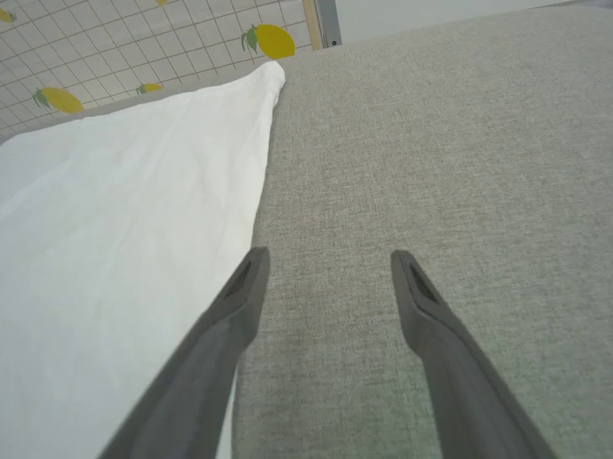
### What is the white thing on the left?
A cloth

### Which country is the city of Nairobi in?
Kenya

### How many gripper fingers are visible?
Two

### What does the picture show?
Two dark gripper fingers over a grey fabric-like surface with a white cloth on the left and a lemon-patterned tiled wall behind.

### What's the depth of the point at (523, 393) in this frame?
About 94 mm

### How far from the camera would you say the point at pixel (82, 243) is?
About 177 mm

